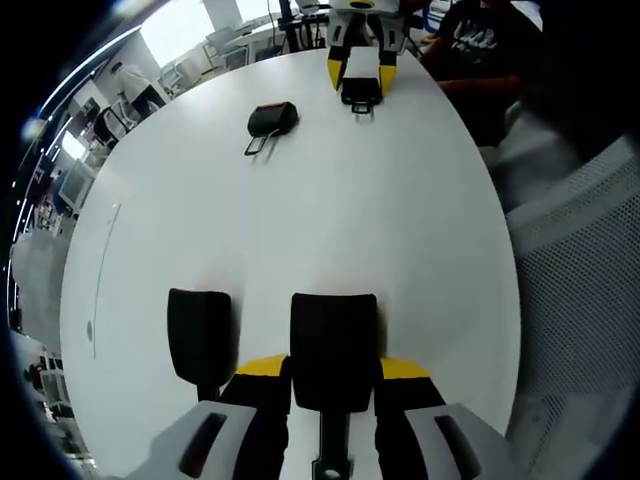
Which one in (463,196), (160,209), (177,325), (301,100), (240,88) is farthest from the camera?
(240,88)

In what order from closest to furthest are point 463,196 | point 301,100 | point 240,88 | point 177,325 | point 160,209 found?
point 177,325 → point 463,196 → point 160,209 → point 301,100 → point 240,88

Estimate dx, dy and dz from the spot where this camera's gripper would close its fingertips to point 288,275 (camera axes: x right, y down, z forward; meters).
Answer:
(-0.034, -0.043, 0.039)

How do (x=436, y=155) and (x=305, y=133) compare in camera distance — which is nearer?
(x=436, y=155)

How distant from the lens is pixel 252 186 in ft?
0.607

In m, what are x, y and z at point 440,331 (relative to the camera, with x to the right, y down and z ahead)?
(0.079, 0.054, 0.129)

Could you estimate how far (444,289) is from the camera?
0.138 m

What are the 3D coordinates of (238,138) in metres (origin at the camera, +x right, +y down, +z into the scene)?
(-0.112, -0.143, 0.215)

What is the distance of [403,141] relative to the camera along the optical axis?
185mm

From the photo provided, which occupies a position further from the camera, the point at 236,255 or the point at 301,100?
the point at 301,100

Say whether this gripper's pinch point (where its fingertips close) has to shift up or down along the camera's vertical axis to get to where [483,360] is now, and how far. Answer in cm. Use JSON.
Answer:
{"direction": "down", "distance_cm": 2.3}

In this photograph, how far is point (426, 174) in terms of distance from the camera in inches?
6.66

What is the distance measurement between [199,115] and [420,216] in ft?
1.275

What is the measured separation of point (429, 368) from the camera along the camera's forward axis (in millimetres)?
122

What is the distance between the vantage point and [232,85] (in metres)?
0.287

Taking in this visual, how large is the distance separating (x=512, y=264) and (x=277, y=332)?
0.203 meters

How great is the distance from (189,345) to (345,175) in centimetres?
18.6

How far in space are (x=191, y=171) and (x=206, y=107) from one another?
185mm

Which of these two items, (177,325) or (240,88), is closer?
(177,325)

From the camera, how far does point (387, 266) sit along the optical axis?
148 mm

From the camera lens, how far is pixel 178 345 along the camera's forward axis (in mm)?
117

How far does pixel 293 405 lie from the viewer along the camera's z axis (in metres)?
0.123

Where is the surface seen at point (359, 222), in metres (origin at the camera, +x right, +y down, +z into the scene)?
(0.023, -0.025, 0.161)

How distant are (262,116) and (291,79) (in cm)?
14.8

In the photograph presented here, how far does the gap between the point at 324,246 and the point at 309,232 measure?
0.055 ft

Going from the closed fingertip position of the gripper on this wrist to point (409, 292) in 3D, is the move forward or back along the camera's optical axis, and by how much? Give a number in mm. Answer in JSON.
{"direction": "forward", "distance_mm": 25}

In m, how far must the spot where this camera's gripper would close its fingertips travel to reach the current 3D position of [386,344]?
0.039
